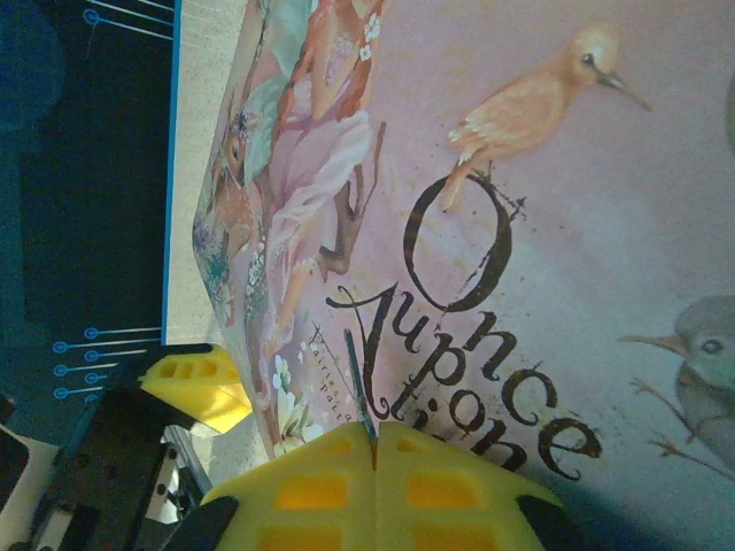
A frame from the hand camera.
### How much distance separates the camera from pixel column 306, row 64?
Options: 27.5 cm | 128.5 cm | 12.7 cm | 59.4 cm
12.7 cm

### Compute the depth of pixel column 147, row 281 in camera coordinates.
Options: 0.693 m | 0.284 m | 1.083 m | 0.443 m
0.693 m

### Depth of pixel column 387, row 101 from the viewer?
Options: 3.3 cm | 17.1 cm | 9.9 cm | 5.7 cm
9.9 cm

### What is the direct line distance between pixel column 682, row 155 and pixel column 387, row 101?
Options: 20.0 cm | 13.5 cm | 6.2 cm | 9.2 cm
6.2 cm

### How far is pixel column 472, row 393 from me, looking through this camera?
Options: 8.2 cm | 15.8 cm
8.2 cm

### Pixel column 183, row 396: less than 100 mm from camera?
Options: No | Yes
No

